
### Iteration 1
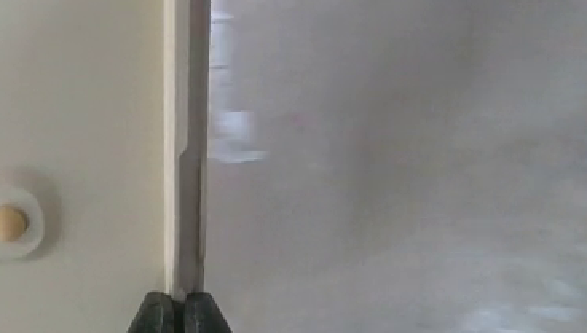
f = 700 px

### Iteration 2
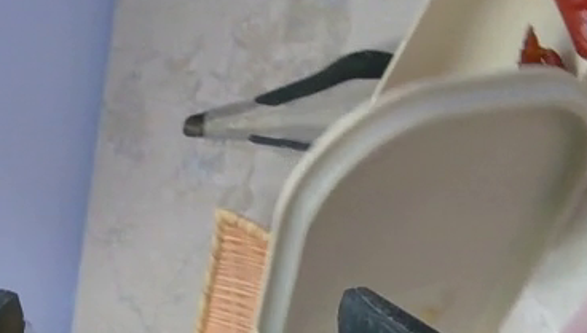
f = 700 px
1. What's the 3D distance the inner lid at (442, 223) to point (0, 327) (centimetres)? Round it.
14
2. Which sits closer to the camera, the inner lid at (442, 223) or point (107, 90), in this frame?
inner lid at (442, 223)
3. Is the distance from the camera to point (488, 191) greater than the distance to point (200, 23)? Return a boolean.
false
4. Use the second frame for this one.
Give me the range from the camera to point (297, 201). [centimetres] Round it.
18
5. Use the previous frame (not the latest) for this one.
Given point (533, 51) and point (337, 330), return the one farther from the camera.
point (337, 330)
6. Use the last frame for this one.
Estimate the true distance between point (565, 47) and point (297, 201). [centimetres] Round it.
23
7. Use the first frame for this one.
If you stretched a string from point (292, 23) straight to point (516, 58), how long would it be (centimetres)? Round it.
6
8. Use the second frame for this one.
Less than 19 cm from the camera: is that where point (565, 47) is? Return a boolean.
false
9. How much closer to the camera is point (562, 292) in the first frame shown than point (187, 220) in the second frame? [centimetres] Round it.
42
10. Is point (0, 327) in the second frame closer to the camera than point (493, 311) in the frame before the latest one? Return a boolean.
true
